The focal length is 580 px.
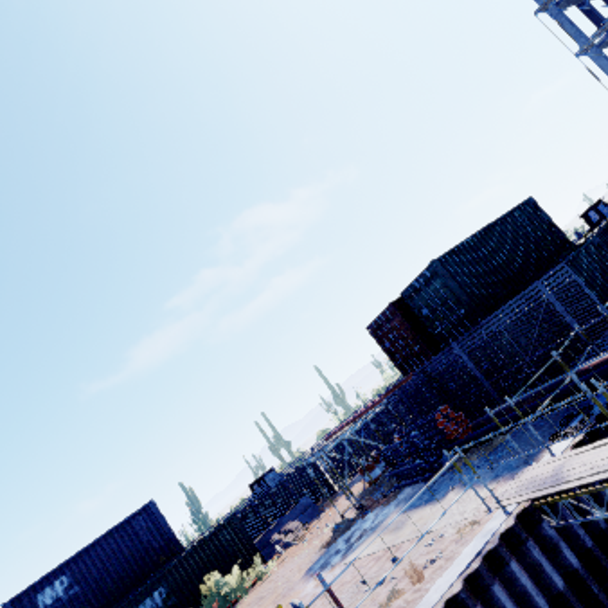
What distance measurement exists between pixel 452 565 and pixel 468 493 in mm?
3139

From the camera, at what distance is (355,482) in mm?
29759

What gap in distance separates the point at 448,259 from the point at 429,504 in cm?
796

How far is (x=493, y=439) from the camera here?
15.1 metres

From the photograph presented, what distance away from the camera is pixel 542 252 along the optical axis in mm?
20351

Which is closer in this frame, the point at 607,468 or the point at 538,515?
the point at 607,468

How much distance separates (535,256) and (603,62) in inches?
943

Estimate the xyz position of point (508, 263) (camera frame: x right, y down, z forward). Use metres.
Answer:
(7.21, -1.46, 19.60)

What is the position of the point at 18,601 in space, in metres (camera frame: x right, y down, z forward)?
(-10.14, 10.65, 22.11)

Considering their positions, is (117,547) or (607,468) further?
(117,547)

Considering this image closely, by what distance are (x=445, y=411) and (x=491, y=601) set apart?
938 cm

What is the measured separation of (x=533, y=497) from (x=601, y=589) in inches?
72.8

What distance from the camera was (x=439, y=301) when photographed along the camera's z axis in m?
19.3

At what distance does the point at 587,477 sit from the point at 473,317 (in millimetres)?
9804

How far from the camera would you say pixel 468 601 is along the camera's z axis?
8.75 meters

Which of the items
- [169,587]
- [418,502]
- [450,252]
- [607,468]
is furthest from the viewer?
[169,587]

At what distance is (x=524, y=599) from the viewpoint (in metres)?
9.13

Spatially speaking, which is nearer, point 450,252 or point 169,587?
point 450,252

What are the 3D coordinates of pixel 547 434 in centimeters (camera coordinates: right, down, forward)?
(541, 283, 1248)

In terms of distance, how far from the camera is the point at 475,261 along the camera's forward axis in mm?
19232

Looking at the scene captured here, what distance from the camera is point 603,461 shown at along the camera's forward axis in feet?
29.4

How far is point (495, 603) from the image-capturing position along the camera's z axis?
8.94 meters

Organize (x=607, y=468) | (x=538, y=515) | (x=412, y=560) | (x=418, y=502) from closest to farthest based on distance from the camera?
(x=607, y=468)
(x=538, y=515)
(x=412, y=560)
(x=418, y=502)
